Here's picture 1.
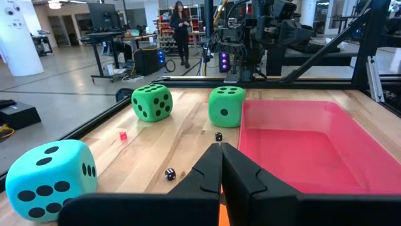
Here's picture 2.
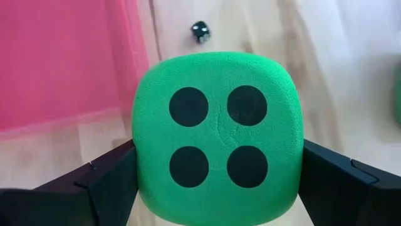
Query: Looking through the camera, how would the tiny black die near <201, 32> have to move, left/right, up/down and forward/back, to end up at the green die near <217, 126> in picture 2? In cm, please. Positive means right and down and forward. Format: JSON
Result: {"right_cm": 0.6, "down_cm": 7.7, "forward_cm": -9.6}
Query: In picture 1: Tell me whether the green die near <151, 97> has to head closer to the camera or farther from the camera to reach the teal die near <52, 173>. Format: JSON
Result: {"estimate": "closer"}
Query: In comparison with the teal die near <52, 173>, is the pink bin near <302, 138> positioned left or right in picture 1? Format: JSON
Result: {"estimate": "right"}
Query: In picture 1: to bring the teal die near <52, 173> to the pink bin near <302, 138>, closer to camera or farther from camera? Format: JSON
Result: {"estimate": "farther"}
